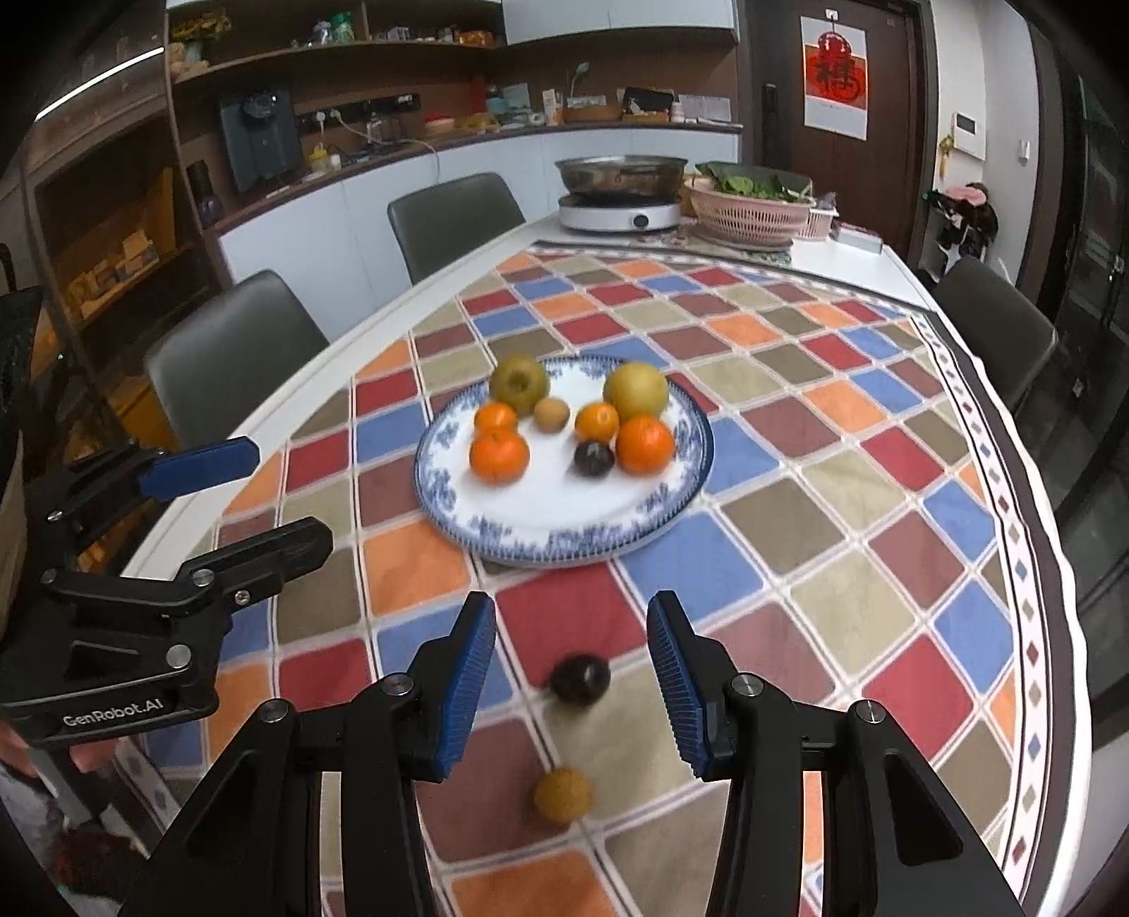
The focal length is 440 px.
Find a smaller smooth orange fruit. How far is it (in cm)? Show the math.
Pixel: (598, 422)
Endpoints: (576, 419), (619, 425)
Size in pixels = sqrt((619 - 576)^2 + (425 - 419)^2) = 43 px
Real size ≈ 3.1 cm
Distance from the camera = focal length * real size / size in pixels = 440 * 3.1 / 43 = 31.7 cm
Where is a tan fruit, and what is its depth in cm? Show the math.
Pixel: (636, 389)
Endpoints: (603, 396), (668, 385)
Size in pixels = sqrt((668 - 603)^2 + (396 - 385)^2) = 66 px
Real size ≈ 4.8 cm
Distance from the camera = focal length * real size / size in pixels = 440 * 4.8 / 66 = 32.0 cm
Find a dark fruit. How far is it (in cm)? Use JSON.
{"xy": [578, 679], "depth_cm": 18.5}
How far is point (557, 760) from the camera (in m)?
0.180
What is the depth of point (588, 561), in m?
0.242
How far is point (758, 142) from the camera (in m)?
1.471
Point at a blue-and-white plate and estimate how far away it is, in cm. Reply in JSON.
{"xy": [554, 517], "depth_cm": 27.8}
